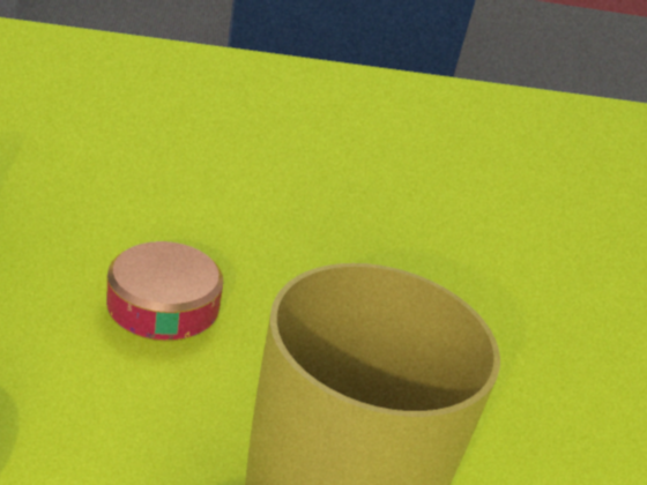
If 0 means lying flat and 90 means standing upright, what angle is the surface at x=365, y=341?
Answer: 89°
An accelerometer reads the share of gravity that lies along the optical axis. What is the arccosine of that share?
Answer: 57°
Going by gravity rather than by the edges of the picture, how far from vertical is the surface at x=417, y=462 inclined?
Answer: 1°
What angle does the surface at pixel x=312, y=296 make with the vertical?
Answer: 0°
